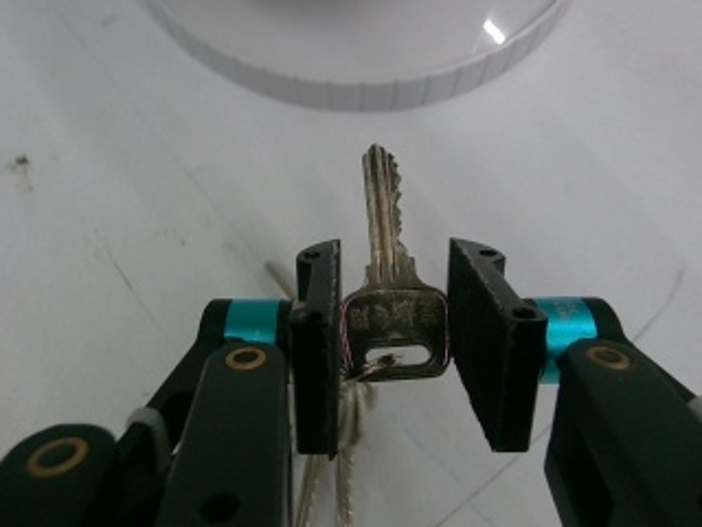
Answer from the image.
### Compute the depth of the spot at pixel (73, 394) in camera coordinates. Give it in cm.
I'd say 13.7 centimetres.

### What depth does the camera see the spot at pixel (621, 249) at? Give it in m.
0.146 metres.

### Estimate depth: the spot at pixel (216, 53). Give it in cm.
15.1 centimetres or so.

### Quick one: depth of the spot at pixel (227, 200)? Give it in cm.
I'd estimate 15.0 centimetres.

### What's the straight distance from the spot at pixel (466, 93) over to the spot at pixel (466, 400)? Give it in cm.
Around 9.8 centimetres, point to point.

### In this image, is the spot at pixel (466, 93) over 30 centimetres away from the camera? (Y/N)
N

